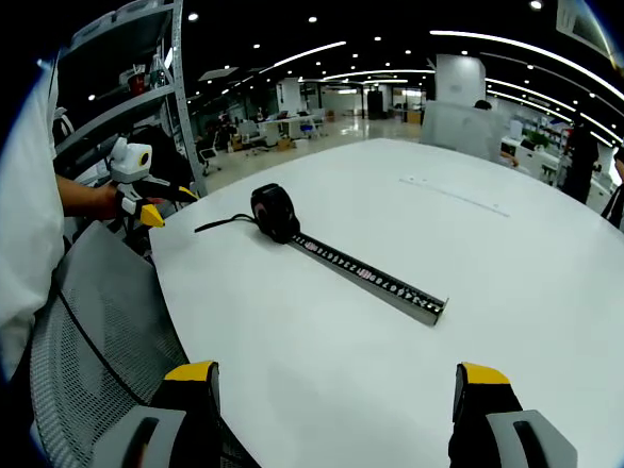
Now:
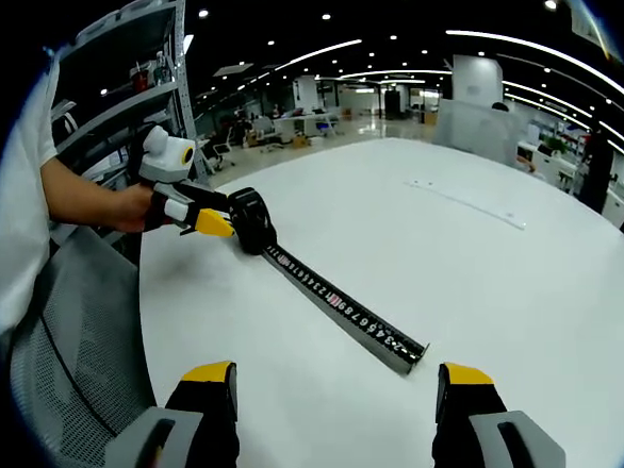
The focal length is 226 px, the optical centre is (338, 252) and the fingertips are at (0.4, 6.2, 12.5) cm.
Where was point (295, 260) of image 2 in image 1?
[322, 245]
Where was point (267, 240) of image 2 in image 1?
[292, 231]
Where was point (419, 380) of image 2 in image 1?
[443, 329]
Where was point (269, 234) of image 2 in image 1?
[293, 225]
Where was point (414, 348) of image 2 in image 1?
[437, 303]
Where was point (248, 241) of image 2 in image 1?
[274, 232]
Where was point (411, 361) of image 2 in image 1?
[436, 313]
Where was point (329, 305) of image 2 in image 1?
[362, 278]
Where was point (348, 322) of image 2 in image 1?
[381, 290]
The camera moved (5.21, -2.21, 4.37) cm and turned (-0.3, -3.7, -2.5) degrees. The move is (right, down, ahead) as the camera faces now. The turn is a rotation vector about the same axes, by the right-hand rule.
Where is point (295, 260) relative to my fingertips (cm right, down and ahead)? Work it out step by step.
Match in image 1: (322, 245)
Lens distortion: small
With the camera's turn undone = (322, 245) rotated by (0.3, 3.7, 2.5) degrees = (337, 243)
Disparity in x = 337 - 295 = 42 px
Pixels from centre = 337 - 338 = -1 px
Depth = (focal length × move right - pixels from centre × move ahead) / disparity = (226 × 5.21 - (-1) × 4.37) / 42 = (1177.46 - (-4.37)) / 42 = 1181.83 / 42 = 28.1 cm
Right of the camera = (x - centre x) × depth / focal length = (295 - 338) × 28.1 / 226 = -5.3 cm
Down from the camera = (y - centre y) × depth / focal length = (260 - 252) × 28.1 / 226 = 1.0 cm
From the fingertips = (right, down, depth) - fingertips = (-5.3, 1.0, 28.1) - (0.4, 6.2, 12.5) = (-5.7, -5.2, 15.6) cm
Would closing now pinch that exact spot? no
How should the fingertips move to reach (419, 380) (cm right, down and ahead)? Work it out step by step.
Match in image 1: (443, 329)
Lens distortion: too large to triangulate
Depth ≈ 15.8 cm
Right of the camera ≈ 6.7 cm
Down from the camera ≈ 10.6 cm
From the fingertips = (right, down, depth) - fingertips = (6.7, 10.6, 15.8) - (0.4, 6.2, 12.5) = (6.3, 4.4, 3.3) cm
Would closing now pinch that exact spot? no
